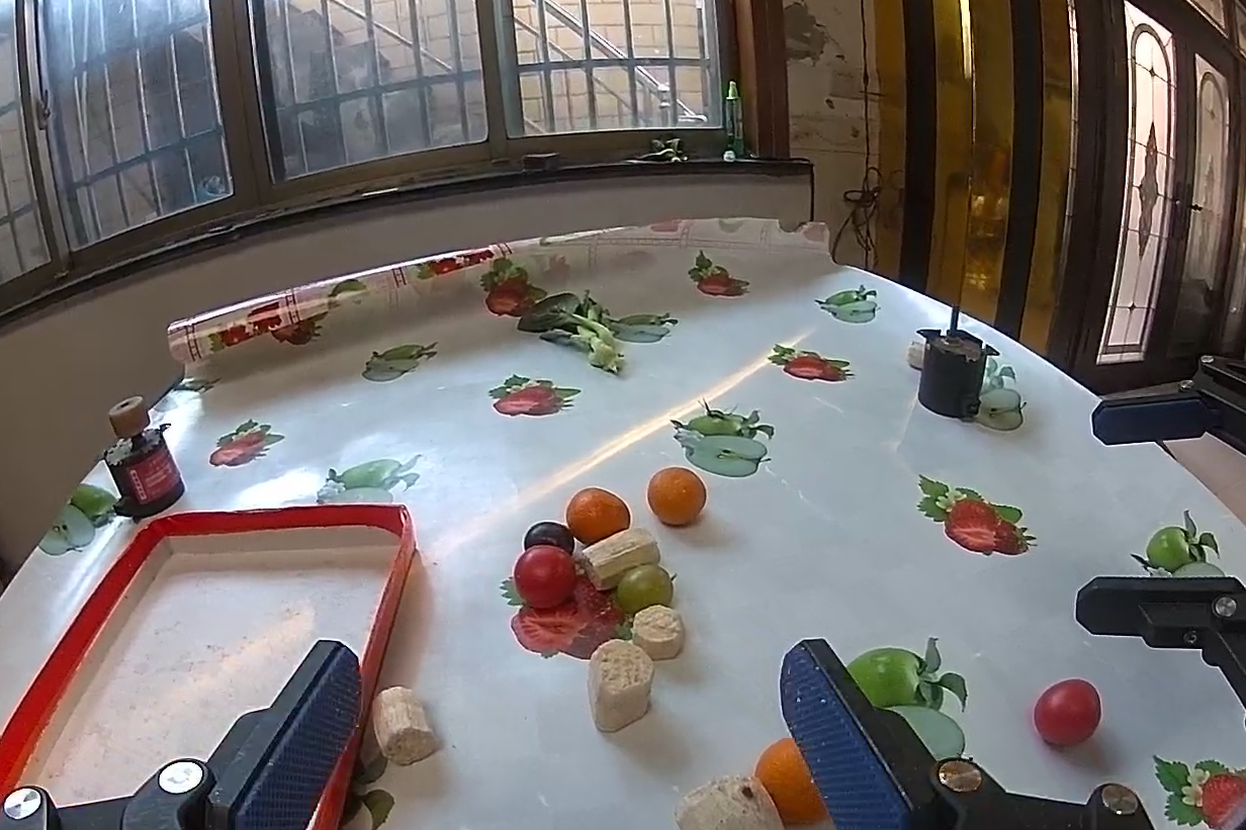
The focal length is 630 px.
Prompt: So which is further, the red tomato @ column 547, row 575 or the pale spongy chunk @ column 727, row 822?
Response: red tomato

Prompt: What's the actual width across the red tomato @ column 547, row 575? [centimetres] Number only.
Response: 3.2

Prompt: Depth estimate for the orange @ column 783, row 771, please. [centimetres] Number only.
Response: 19.8

